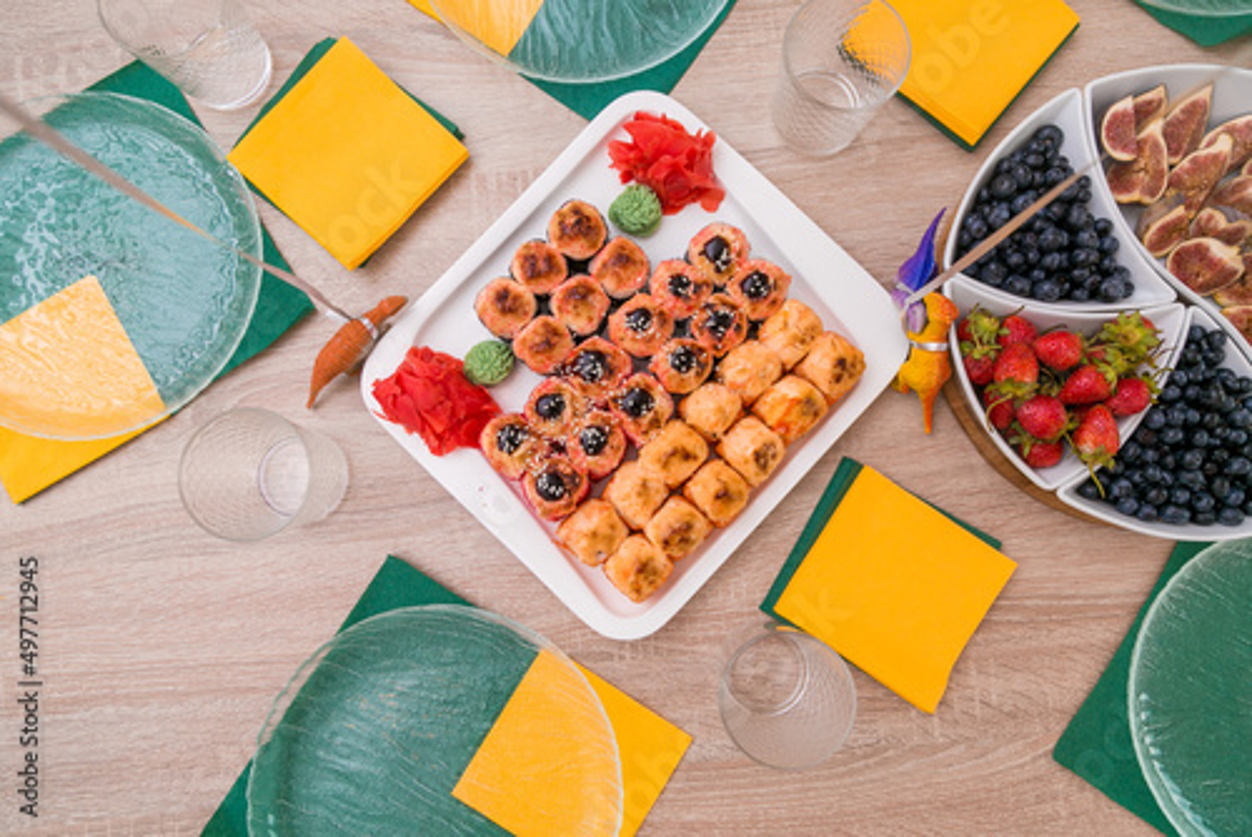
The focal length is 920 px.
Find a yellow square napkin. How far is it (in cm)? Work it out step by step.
Pixel: (890, 582)
Opposite edges: (815, 514), (960, 650)
Apparent size = sqrt((960 - 815)**2 + (650 - 514)**2) = 199 px
Real size ~ 14.0 cm
Distance from the camera = focal length * real size / apparent size = 920 * 14.0 / 199 = 64.7 cm
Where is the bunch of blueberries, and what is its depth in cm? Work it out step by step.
Pixel: (1047, 234)
Opposite edges: (997, 164), (1103, 301)
Apparent size = sqrt((1103 - 997)**2 + (301 - 164)**2) = 173 px
Real size ~ 11.7 cm
Distance from the camera = focal length * real size / apparent size = 920 * 11.7 / 173 = 62.2 cm
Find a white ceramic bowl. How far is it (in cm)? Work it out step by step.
Pixel: (1098, 204)
Opposite edges: (1017, 126), (1135, 306)
Apparent size = sqrt((1135 - 1017)**2 + (306 - 126)**2) = 215 px
Real size ~ 14.6 cm
Distance from the camera = focal length * real size / apparent size = 920 * 14.6 / 215 = 62.5 cm
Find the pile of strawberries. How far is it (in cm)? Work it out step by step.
Pixel: (1060, 382)
Opposite edges: (965, 369), (1155, 394)
Apparent size = sqrt((1155 - 965)**2 + (394 - 369)**2) = 192 px
Real size ~ 12.5 cm
Distance from the camera = focal length * real size / apparent size = 920 * 12.5 / 192 = 59.9 cm
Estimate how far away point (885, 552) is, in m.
0.65
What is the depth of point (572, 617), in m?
0.65
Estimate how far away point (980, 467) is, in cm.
65.5
